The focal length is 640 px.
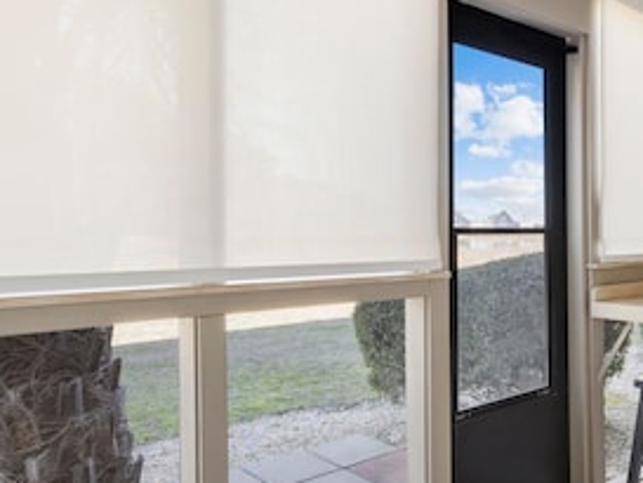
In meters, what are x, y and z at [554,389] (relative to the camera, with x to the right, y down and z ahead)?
(1.12, 0.71, 2.91)

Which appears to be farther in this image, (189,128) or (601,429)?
(601,429)

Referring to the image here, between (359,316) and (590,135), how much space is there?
1431mm

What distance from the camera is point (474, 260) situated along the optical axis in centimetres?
264

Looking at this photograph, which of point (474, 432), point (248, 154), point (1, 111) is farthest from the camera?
point (474, 432)

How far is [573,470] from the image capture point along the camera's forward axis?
293 cm

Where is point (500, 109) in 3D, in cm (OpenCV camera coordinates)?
(81, -59, 273)

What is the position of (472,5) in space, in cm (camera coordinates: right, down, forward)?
(64, -98, 256)

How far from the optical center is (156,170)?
5.66 feet

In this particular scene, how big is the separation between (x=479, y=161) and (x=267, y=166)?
44.1 inches

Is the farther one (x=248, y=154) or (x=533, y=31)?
(x=533, y=31)

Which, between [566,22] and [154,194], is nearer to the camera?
[154,194]

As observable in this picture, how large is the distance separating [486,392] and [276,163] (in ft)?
4.77

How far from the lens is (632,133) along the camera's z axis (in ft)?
10.1

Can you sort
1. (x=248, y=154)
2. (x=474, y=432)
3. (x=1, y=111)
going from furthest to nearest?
(x=474, y=432) > (x=248, y=154) > (x=1, y=111)

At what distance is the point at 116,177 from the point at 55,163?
0.43ft

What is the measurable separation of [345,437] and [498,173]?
1.33 m

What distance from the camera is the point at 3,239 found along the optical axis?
5.16 feet

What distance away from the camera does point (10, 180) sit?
1572 mm

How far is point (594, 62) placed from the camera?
2864 mm

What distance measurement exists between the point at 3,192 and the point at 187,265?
0.44 metres

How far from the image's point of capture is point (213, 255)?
1.81 metres

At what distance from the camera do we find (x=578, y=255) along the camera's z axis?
2874 millimetres
